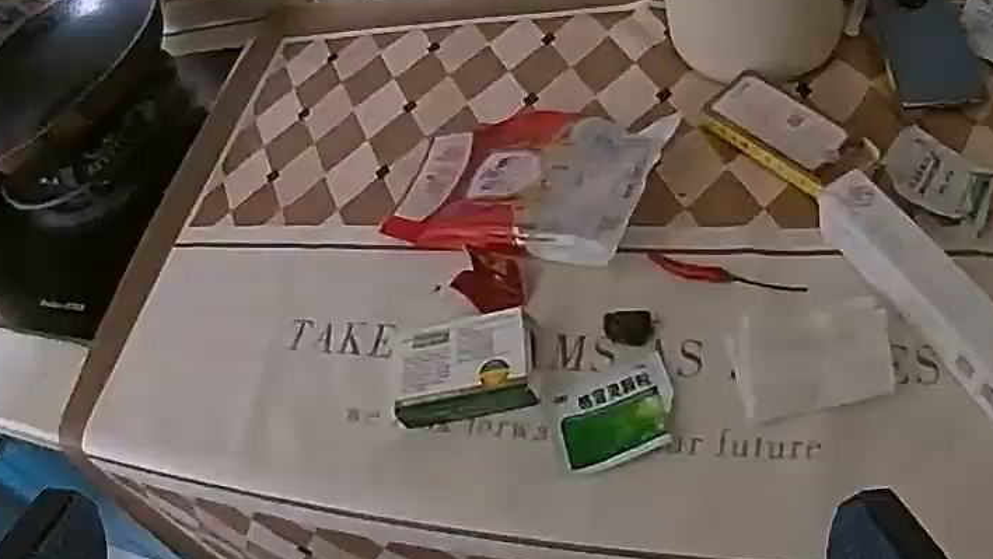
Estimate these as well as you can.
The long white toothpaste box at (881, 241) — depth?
Roughly 50.3 cm from the viewpoint.

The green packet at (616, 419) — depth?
Roughly 53.8 cm from the viewpoint.

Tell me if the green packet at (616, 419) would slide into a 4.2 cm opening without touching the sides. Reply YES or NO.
NO

